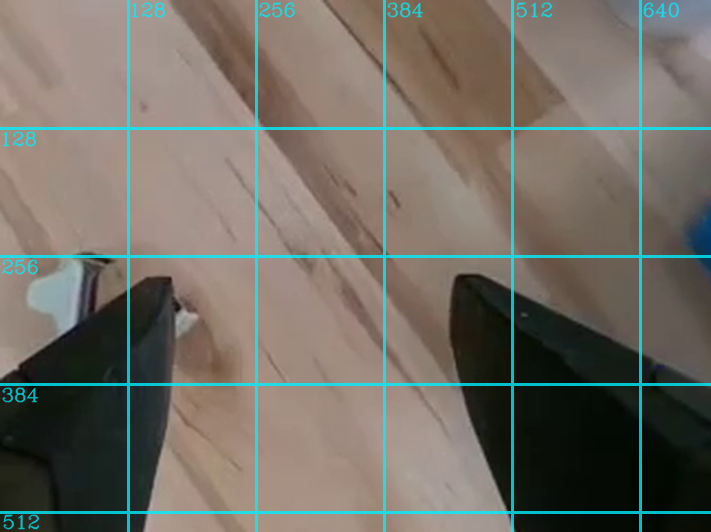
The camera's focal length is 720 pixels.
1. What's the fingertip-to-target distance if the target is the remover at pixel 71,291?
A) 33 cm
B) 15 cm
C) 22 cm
B)
